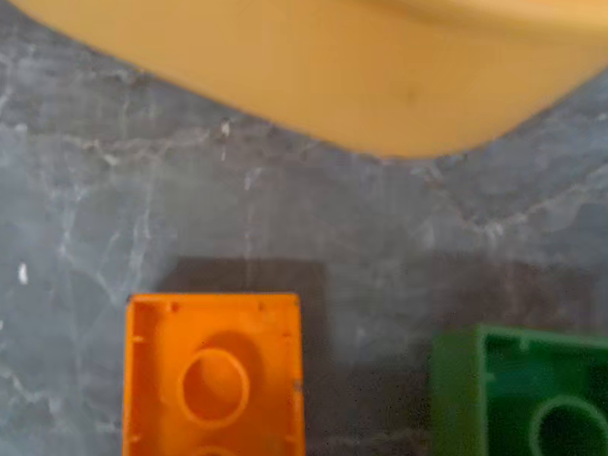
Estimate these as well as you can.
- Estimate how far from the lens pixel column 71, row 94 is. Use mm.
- 113 mm
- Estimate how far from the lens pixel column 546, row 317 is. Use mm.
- 118 mm
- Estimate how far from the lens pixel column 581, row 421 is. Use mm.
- 94 mm
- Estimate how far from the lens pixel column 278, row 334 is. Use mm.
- 95 mm
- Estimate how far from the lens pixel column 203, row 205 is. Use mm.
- 111 mm
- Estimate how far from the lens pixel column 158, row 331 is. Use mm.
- 92 mm
